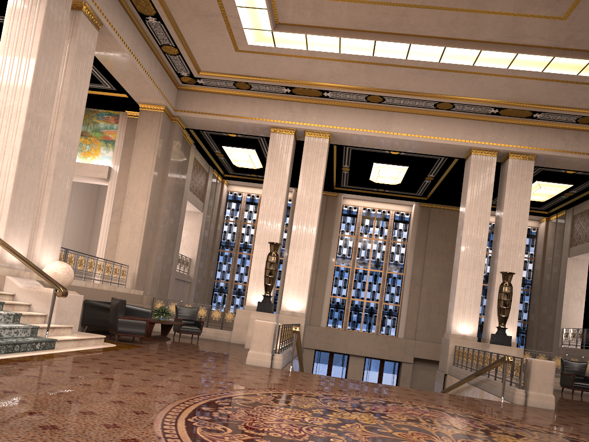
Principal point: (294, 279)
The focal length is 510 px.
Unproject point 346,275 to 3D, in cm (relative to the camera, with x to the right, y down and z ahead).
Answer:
(223, -14, 2167)

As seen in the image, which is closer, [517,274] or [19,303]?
[19,303]

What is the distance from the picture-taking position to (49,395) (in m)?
4.32

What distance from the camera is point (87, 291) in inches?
443

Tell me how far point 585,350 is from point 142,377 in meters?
15.4

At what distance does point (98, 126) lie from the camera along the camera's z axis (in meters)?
15.3

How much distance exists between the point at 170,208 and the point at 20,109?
7080 millimetres

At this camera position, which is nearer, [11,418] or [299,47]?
[11,418]

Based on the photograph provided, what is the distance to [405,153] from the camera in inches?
627

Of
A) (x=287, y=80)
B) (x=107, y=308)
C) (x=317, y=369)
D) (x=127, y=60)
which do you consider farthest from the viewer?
(x=317, y=369)

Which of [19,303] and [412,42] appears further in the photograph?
[412,42]

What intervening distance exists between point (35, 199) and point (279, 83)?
7.57 metres

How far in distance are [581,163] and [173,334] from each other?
1253 cm

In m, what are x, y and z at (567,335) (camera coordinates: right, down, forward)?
(9.68, 2.01, 17.98)

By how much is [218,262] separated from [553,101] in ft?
46.1

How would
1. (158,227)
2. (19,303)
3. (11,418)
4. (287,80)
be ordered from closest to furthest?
(11,418), (19,303), (287,80), (158,227)

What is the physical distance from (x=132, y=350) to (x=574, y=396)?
10172 millimetres

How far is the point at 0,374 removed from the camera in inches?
194

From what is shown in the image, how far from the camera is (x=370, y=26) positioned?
11.1m

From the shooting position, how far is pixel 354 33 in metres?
11.3

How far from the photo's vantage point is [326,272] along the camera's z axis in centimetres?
2111

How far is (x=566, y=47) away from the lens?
10.8m

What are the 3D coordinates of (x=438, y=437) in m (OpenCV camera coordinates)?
(1.39, 1.52, 4.88)
